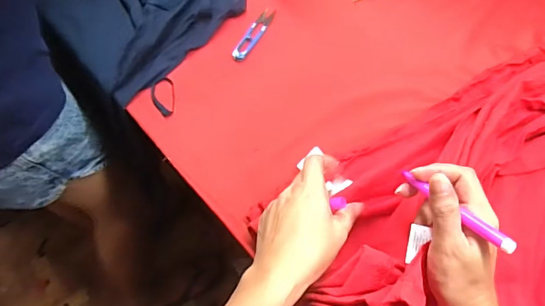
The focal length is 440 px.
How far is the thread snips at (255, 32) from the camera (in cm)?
63.7
